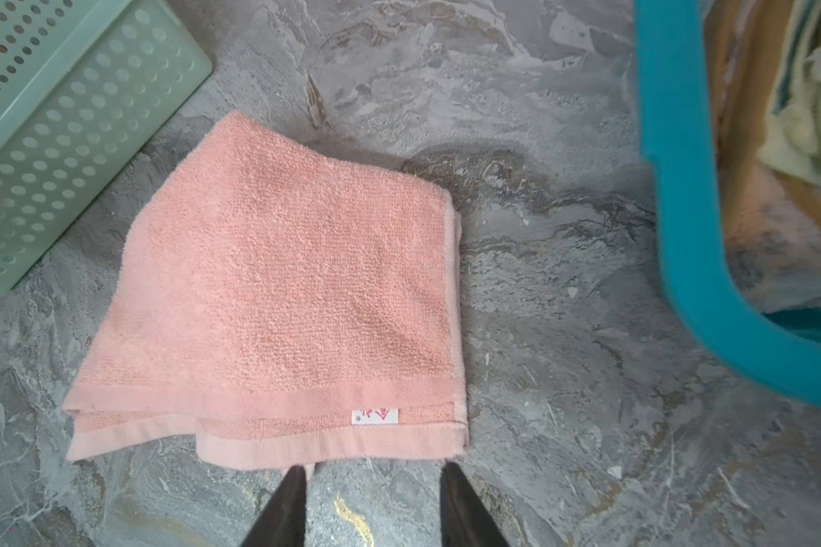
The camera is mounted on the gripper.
Suppose a robot must pull the mint-green basket located at x=58, y=36, not push it, so it lines up with the image centre. Which side of the mint-green basket located at x=58, y=36 should the gripper hold, right or left?
1) left
2) right
2)
Should a centred tool travel away from or towards the right side of the frame to grab the pink towel located at x=282, y=320?
1) towards
2) away from
2)
Does a leftward nudge carry the mint-green basket located at x=58, y=36 away from the centre or toward the centre of the image?
1) away from the centre
2) toward the centre
1)
